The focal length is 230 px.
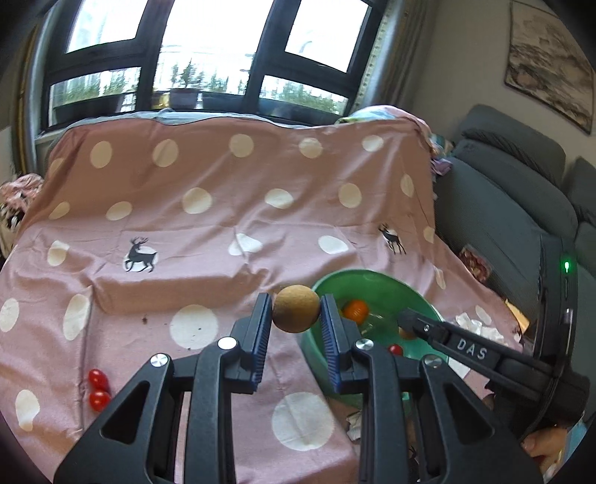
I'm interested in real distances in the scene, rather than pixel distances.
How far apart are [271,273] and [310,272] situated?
0.074 metres

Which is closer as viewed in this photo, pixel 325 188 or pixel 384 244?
pixel 384 244

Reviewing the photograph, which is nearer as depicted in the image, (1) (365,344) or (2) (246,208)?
(1) (365,344)

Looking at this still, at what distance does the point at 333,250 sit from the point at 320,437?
1.202 feet

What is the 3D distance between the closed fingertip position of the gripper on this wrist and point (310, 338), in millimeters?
106

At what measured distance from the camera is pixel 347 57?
3.529 ft

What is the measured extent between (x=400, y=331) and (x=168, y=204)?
0.488 meters

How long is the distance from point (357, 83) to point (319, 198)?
1.135m

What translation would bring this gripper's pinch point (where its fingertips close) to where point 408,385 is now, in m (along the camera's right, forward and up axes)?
(0.039, -0.067, -0.016)

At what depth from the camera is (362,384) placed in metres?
0.066

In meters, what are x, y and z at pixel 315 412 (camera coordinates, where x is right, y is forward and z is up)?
(0.018, 0.192, -0.177)

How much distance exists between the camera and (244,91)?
1025 millimetres

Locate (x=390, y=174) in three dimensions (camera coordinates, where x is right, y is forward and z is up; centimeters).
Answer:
(26.6, 60.6, 20.2)

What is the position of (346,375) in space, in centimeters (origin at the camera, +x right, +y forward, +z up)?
(1.6, 6.8, -4.5)

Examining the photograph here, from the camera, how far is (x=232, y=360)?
0.072 meters

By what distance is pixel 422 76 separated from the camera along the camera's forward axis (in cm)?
100.5

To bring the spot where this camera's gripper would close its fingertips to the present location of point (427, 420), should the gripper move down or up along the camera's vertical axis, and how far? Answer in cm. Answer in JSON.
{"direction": "down", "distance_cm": 2.0}

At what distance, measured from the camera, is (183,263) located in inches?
13.84

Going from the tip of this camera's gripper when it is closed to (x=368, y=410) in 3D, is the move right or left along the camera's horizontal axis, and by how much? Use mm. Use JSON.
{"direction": "right", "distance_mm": 20}

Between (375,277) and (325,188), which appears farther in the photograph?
(325,188)

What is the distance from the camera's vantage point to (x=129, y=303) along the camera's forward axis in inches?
9.91

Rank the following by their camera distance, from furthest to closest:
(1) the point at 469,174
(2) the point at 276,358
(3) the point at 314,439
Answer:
1. (1) the point at 469,174
2. (2) the point at 276,358
3. (3) the point at 314,439

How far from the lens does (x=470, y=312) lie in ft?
1.476

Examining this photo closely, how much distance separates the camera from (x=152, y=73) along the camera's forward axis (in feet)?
2.248

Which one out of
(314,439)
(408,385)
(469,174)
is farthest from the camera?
(469,174)

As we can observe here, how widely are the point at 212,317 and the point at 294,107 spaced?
1335 millimetres

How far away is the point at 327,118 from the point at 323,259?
1272 millimetres
